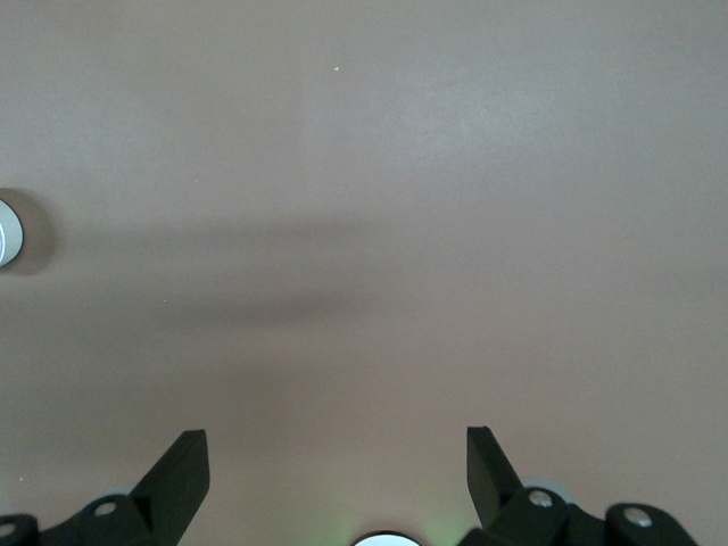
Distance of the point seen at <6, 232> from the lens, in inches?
Roughly 22.5 inches

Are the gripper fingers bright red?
No, they're black.

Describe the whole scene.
A plain grey-beige surface with soft shadows and a faint sheen fills most of the view. Two black gripper fingers with round metallic fasteners reach in from the bottom, with a white rounded shape partly visible between them. Another pale rounded object is cut off at the left edge.

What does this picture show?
A mostly bare, greyish surface with black gripper fingers at the bottom and a pale rounded object cut off at the left edge.

